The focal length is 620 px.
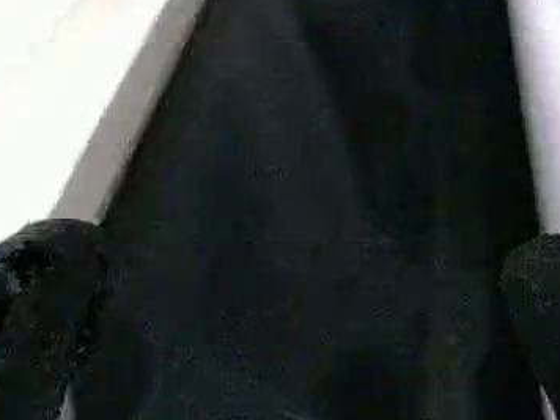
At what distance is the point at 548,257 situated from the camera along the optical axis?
0.088 meters

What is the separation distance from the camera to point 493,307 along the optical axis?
21.7 cm

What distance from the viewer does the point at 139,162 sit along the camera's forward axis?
288 millimetres

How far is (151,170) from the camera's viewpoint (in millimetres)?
284

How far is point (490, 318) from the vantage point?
0.699ft

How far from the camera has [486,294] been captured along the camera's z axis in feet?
0.725
